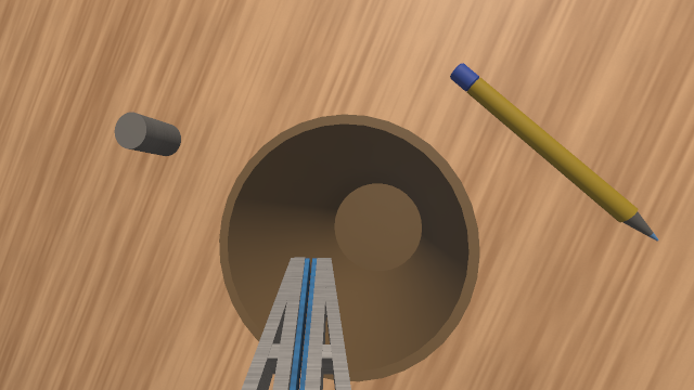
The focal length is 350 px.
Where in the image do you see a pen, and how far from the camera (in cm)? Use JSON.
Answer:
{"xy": [551, 150], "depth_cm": 18.2}

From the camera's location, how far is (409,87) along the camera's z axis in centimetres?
20.8

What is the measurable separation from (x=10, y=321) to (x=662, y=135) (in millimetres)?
438

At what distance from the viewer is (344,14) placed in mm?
217

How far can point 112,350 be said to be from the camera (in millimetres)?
243

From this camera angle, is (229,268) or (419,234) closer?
(229,268)

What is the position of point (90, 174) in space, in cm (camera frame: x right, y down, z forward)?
(-18.3, -1.4, 25.1)

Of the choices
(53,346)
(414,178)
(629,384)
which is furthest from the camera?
(53,346)

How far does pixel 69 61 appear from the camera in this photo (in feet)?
0.845

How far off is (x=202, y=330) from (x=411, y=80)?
206 millimetres

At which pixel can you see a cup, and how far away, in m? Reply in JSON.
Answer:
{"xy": [363, 233], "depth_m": 0.206}

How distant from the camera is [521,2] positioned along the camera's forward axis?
0.197 m

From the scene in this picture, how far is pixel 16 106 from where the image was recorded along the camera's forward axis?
10.48 inches

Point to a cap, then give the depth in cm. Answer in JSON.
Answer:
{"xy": [146, 134], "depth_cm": 20.7}

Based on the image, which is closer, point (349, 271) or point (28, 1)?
point (349, 271)

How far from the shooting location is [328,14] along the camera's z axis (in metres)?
0.219

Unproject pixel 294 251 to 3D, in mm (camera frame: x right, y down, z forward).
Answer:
(-24, 26, 158)

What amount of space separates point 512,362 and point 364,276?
0.305 ft

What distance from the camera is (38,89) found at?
263mm

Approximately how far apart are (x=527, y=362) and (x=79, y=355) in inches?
11.54
